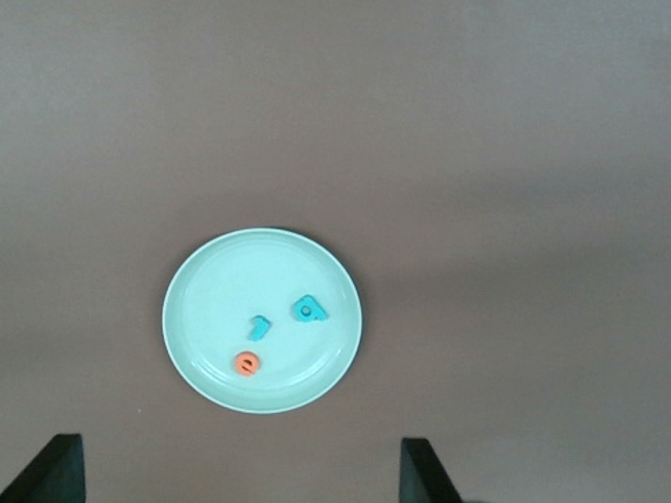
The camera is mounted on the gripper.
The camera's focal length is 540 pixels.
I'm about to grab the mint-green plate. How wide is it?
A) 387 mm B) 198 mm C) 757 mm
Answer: B) 198 mm
